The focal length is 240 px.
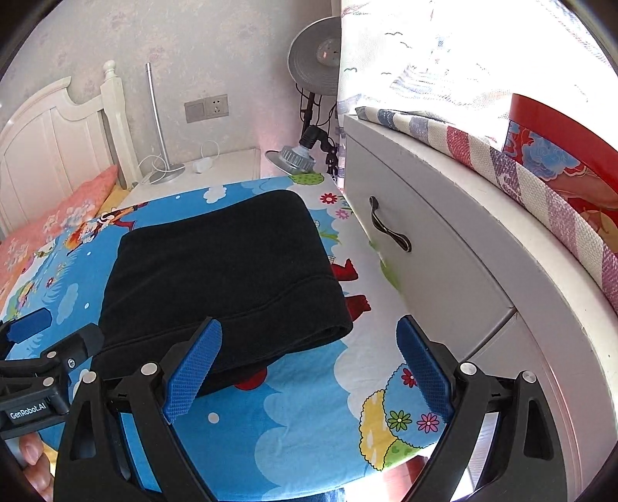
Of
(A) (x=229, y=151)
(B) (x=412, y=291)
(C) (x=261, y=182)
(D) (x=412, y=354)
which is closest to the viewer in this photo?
(D) (x=412, y=354)

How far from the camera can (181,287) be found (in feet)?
0.765

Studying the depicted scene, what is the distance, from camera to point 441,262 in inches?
8.31

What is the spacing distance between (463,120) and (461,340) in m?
0.265

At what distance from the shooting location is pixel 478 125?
0.700 feet

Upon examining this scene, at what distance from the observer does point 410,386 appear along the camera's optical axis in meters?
0.209

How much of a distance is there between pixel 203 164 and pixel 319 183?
0.449 m

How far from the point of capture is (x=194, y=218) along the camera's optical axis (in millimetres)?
317

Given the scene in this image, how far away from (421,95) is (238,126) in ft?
2.465

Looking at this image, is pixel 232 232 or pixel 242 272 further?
pixel 232 232

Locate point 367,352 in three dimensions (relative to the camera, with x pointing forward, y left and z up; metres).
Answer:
(0.244, -0.066, -0.113)

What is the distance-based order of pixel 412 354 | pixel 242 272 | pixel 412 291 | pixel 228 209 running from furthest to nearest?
pixel 228 209, pixel 412 291, pixel 242 272, pixel 412 354

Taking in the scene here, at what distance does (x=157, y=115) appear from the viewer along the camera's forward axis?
0.630 meters

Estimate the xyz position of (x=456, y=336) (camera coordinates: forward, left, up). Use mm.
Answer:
(189, -144, -83)

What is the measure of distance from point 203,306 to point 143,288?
100 mm

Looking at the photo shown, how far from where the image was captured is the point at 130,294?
233mm

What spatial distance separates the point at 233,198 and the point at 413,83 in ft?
1.398

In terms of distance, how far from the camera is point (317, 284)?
207mm

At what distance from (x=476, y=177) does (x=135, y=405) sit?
0.921 ft

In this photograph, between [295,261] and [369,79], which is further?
[369,79]

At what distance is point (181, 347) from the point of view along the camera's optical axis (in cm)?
8.0

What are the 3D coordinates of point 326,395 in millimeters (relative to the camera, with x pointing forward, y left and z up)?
(209, -18, -147)

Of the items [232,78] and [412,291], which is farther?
[232,78]
